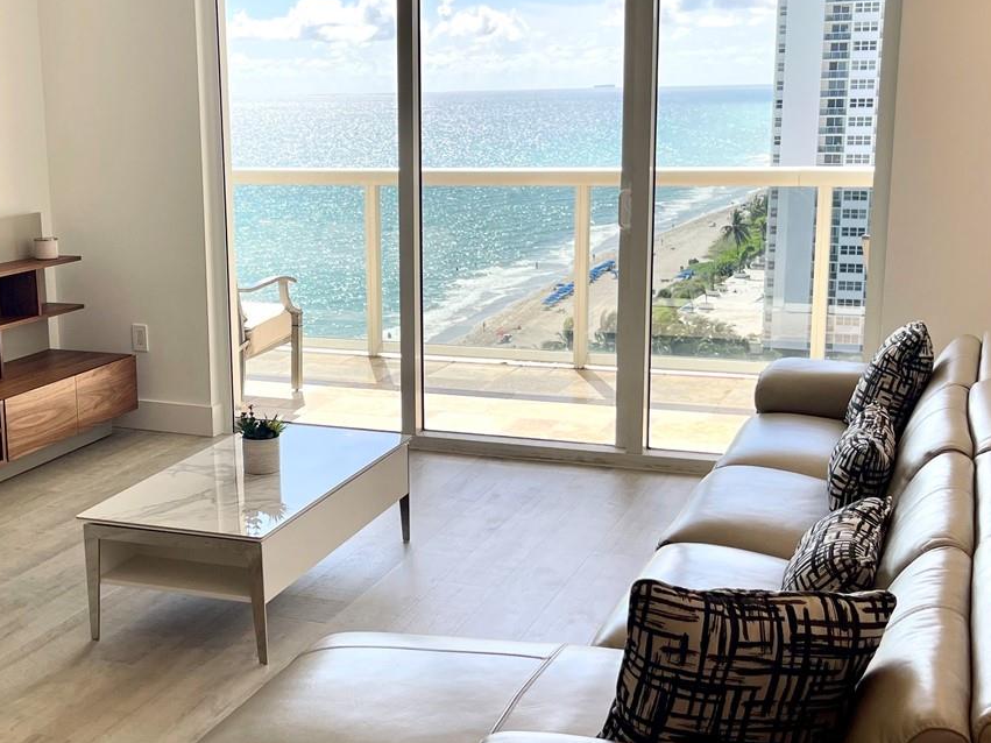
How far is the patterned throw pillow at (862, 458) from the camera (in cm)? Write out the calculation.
Endpoints: (870, 404), (853, 503)
True size ≈ 23.1 cm
Size in pixels = √((870 − 853)² + (503 − 404)²) = 100 px
Focal length ≈ 1360 px
Depth = focal length × true size / size in pixels = 1360 × 23.1 / 100 = 314.2 cm
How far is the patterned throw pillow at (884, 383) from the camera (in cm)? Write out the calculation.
Endpoints: (906, 323), (855, 420)
True size ≈ 28.7 cm
Size in pixels = √((906 − 855)² + (420 − 323)²) = 110 px
Depth = focal length × true size / size in pixels = 1360 × 28.7 / 110 = 354.8 cm
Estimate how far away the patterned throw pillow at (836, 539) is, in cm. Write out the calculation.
Endpoints: (780, 590), (892, 500)
True size ≈ 24.7 cm
Size in pixels = √((892 − 780)² + (590 − 500)²) = 144 px
Depth = focal length × true size / size in pixels = 1360 × 24.7 / 144 = 233.3 cm
